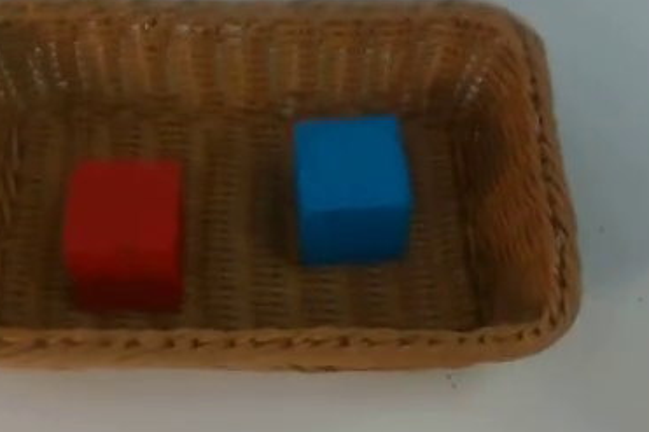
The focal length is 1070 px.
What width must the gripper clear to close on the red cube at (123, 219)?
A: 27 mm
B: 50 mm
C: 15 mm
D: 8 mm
B
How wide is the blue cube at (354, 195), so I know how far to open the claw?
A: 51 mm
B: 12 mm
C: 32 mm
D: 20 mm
A
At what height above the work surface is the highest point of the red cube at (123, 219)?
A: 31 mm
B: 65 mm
B
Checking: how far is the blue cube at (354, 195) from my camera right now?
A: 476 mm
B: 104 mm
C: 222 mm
A
